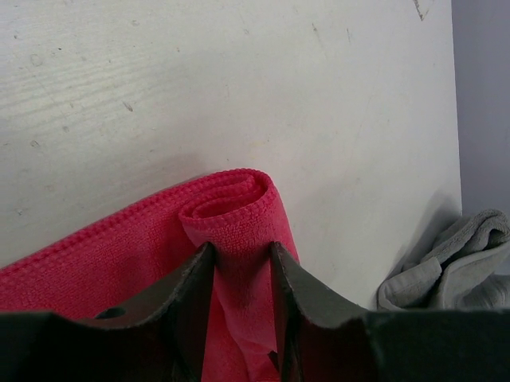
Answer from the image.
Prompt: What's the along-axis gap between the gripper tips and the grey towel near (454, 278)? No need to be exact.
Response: Around 9 centimeters forward.

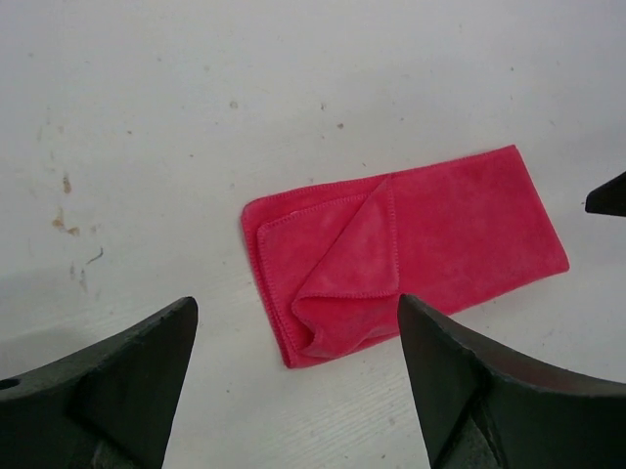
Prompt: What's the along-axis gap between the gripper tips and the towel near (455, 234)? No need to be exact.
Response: Around 18 centimeters forward.

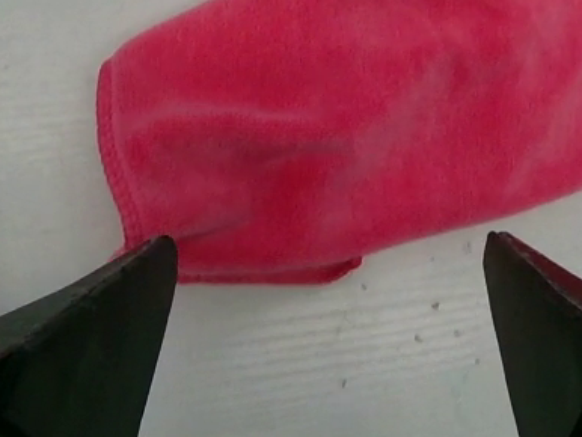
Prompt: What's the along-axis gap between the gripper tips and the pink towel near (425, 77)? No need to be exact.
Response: Around 10 centimeters forward.

